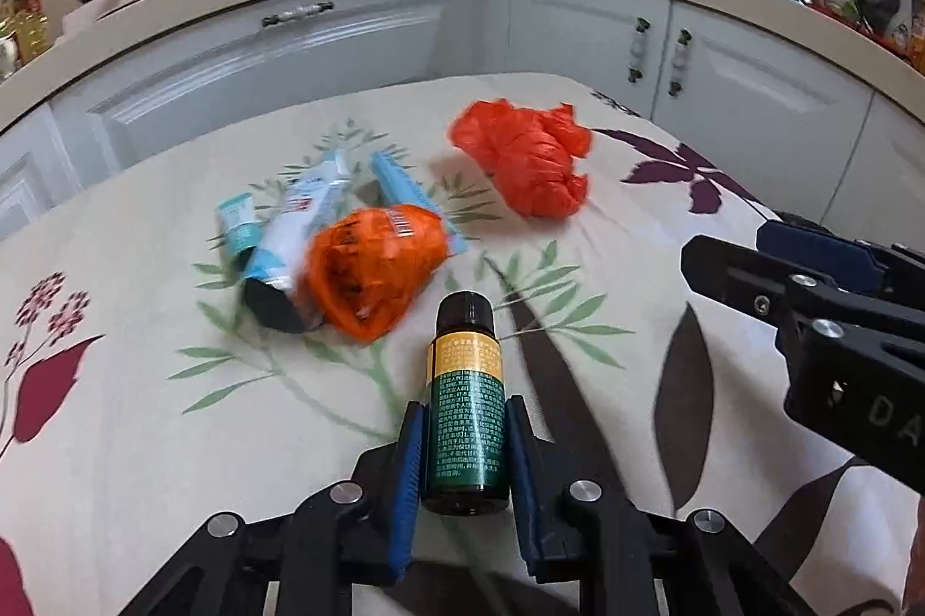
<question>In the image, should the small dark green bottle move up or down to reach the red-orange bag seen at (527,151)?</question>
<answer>up</answer>
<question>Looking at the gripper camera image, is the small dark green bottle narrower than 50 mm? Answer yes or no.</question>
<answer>yes</answer>
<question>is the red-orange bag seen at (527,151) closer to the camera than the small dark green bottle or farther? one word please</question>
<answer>farther</answer>
